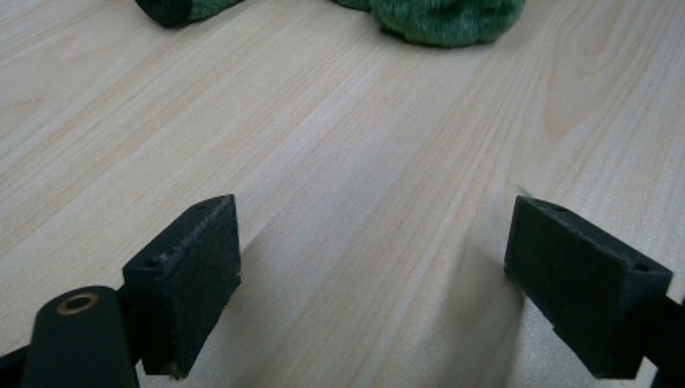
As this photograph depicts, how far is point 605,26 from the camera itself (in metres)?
0.154

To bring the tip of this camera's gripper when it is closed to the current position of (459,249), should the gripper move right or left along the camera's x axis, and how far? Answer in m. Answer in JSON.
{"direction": "right", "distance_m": 0.025}

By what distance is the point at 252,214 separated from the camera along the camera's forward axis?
0.364ft

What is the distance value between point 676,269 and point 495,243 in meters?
0.052

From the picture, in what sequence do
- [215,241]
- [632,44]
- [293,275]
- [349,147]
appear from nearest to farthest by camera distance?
[215,241]
[293,275]
[349,147]
[632,44]

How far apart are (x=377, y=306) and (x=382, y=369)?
0.016m

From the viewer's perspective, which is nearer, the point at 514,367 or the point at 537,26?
the point at 514,367

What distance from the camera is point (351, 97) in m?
0.134

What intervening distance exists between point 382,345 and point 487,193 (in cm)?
5.9

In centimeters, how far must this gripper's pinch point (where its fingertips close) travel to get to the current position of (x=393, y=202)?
0.7

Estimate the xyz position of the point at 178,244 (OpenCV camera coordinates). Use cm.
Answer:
(-3.0, 1.0, 6.5)

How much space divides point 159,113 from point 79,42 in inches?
2.36

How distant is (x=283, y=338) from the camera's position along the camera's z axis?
0.305 feet

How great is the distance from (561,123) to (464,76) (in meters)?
0.040

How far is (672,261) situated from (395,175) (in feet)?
0.280

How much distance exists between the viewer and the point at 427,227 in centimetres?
10.8

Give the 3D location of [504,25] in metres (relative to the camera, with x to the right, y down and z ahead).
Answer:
(0.066, -0.068, 0.140)

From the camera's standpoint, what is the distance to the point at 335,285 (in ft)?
0.328

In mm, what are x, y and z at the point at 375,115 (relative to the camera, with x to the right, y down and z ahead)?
(13, -29, 130)

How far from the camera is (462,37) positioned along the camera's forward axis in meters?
0.142

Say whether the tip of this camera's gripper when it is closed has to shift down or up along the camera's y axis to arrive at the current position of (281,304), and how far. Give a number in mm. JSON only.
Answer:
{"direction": "down", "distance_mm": 24}

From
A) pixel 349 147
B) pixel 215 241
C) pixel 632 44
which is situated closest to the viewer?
pixel 215 241

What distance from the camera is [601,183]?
11.6 centimetres

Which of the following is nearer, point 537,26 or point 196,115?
point 196,115

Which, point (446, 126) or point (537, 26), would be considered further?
point (537, 26)

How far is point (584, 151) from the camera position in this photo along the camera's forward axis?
0.122 metres

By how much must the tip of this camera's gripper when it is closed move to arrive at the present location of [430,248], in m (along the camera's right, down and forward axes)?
(0.016, 0.010, -0.007)
